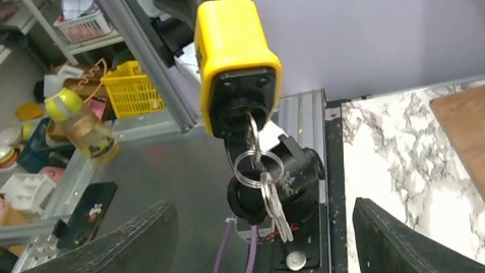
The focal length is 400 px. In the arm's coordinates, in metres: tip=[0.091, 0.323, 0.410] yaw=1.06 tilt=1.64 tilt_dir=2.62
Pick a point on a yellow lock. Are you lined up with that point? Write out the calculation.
Yellow lock: at (241, 71)
Where the gripper would land if it went straight down: below the image
Gap right in the image ~ 0.004 m
Gap up in the image ~ 0.025 m
Image right, in the arm's axes = (cos(yaw), sin(yaw)) = (cos(1.06), sin(1.06)) = (0.489, 0.872)
Image up, in the arm's axes = (-sin(yaw), cos(yaw)) = (-0.872, 0.489)
Move = gap right * image right + gap up * image up = 0.004 * (0.489, 0.872) + 0.025 * (-0.872, 0.489) = (-0.020, 0.016) m
Target = tip + move = (0.091, 0.323) + (-0.020, 0.016) = (0.071, 0.339) m
Length of the move = sqrt((-0.020)**2 + 0.016**2) = 0.026 m
Lined up (within 0.02 m)? 0.026 >= 0.02, so no
